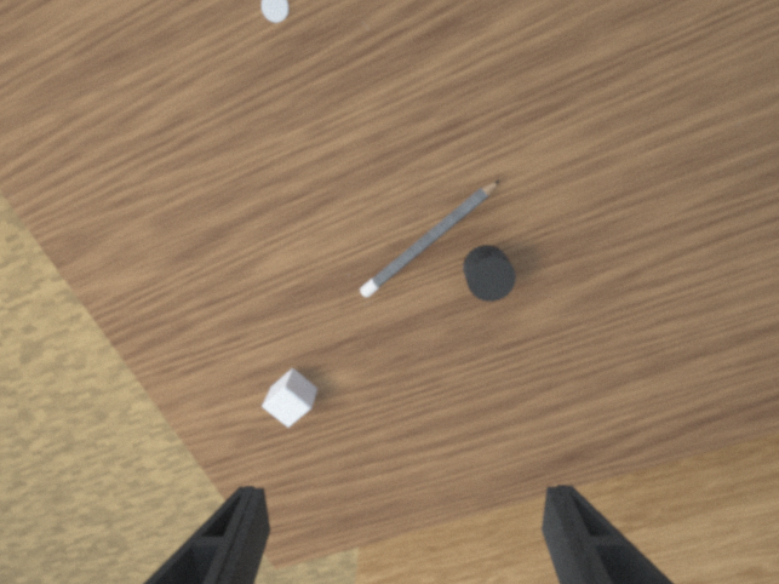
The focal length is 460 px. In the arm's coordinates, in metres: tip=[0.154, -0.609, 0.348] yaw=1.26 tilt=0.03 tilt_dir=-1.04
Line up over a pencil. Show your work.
Pencil: at (428, 239)
Where the gripper would land: (407, 210)
Error right in the image ≈ 0.016 m
Error up in the image ≈ -0.021 m
Image right, in the arm's axes = (cos(yaw), sin(yaw)) = (cos(1.26), sin(1.26)) = (0.306, 0.952)
Image up, in the arm's axes = (-sin(yaw), cos(yaw)) = (-0.952, 0.306)
Move = error right * image right + error up * image up = 0.016 * (0.306, 0.952) + (-0.021) * (-0.952, 0.306) = (0.025, 0.009) m
Target = tip + move = (0.154, -0.609) + (0.025, 0.009) = (0.179, -0.600) m
Distance to move = sqrt(0.025^2 + 0.009^2) = 0.027 m
Lined up before the move (within 0.02 m)? 0.027 >= 0.02, so no
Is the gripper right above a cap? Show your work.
Cap: at (488, 273)
Where the gripper would land: (407, 210)
Error right in the image ≈ 0.061 m
Error up in the image ≈ -0.041 m
Image right, in the arm's axes = (cos(yaw), sin(yaw)) = (cos(1.26), sin(1.26)) = (0.306, 0.952)
Image up, in the arm's axes = (-sin(yaw), cos(yaw)) = (-0.952, 0.306)
Move = error right * image right + error up * image up = 0.061 * (0.306, 0.952) + (-0.041) * (-0.952, 0.306) = (0.058, 0.046) m
Target = tip + move = (0.154, -0.609) + (0.058, 0.046) = (0.212, -0.563) m
Distance to move = sqrt(0.058^2 + 0.046^2) = 0.074 m
Lined up (within 0.02 m)? 0.074 >= 0.02, so no
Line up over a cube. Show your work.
Cube: at (290, 398)
Where the gripper would land: (407, 210)
Error right in the image ≈ -0.102 m
Error up in the image ≈ -0.154 m
Image right, in the arm's axes = (cos(yaw), sin(yaw)) = (cos(1.26), sin(1.26)) = (0.306, 0.952)
Image up, in the arm's axes = (-sin(yaw), cos(yaw)) = (-0.952, 0.306)
Move = error right * image right + error up * image up = -0.102 * (0.306, 0.952) + (-0.154) * (-0.952, 0.306) = (0.115, -0.144) m
Target = tip + move = (0.154, -0.609) + (0.115, -0.144) = (0.269, -0.753) m
Distance to move = sqrt(0.115^2 + (-0.144)^2) = 0.184 m
Lined up before the move (within 0.02 m)? 0.184 >= 0.02, so no
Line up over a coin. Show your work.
Coin: at (275, 6)
Where the gripper would land: (407, 210)
Error right in the image ≈ -0.088 m
Error up in the image ≈ 0.142 m
Image right, in the arm's axes = (cos(yaw), sin(yaw)) = (cos(1.26), sin(1.26)) = (0.306, 0.952)
Image up, in the arm's axes = (-sin(yaw), cos(yaw)) = (-0.952, 0.306)
Move = error right * image right + error up * image up = -0.088 * (0.306, 0.952) + 0.142 * (-0.952, 0.306) = (-0.162, -0.040) m
Target = tip + move = (0.154, -0.609) + (-0.162, -0.040) = (-0.008, -0.649) m
Distance to move = sqrt((-0.162)^2 + (-0.040)^2) = 0.167 m
Lined up before the move (within 0.02 m)? 0.167 >= 0.02, so no
